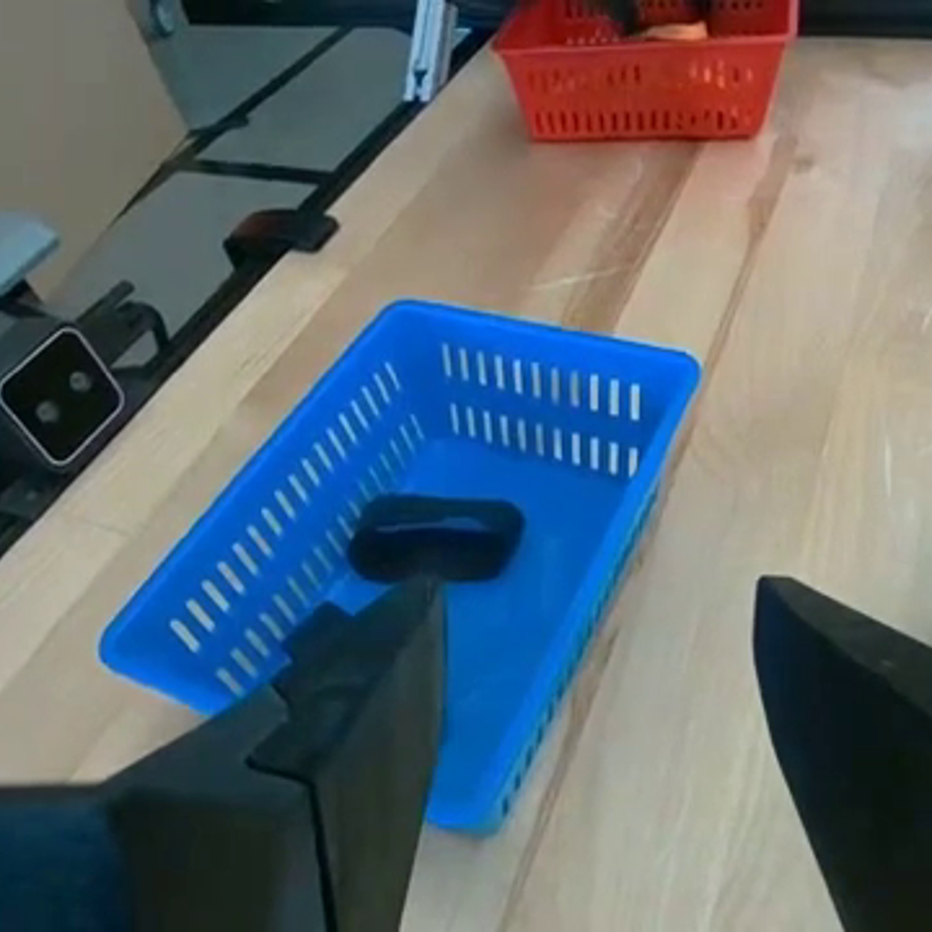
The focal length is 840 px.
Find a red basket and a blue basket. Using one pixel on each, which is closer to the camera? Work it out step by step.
Red basket: pixel (604, 86), depth ≈ 43.2 cm
Blue basket: pixel (472, 405), depth ≈ 30.4 cm
Compare the depths: 30.4 < 43.2
Answer: blue basket
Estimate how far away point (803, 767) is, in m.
0.090
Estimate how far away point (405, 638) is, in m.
0.084
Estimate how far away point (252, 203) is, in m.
2.129
